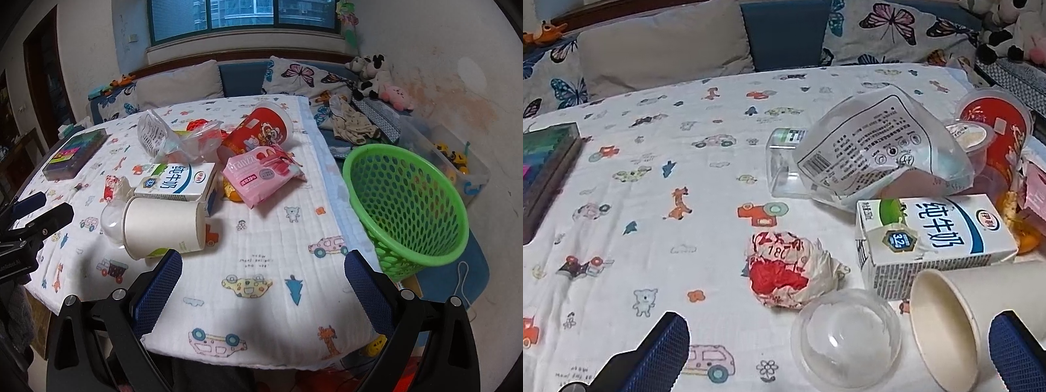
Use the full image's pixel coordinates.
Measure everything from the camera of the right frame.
**Question:** How far from the camera would you say the crumpled red-white wrapper at <789, 268> is (cm)? Roughly is fine. Spell it out.
**Answer:** twenty-two centimetres

**Question:** What would you say the width of the crumpled red-white wrapper at <789, 268> is (cm)? Roughly is fine. Spell it out.
**Answer:** six centimetres

**Question:** Q: distance between the crumpled red-white wrapper at <789, 268> and the tipped white paper cup at <982, 320> (cm)? Roughly is fine. Spell it out.
**Answer:** twelve centimetres

